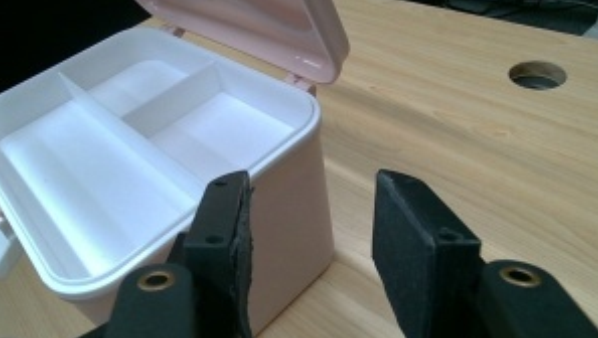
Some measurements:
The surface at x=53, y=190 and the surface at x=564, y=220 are 0.339 m apart.
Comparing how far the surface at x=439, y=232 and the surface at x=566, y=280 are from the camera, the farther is the surface at x=566, y=280.
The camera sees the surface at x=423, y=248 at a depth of 0.075 m.
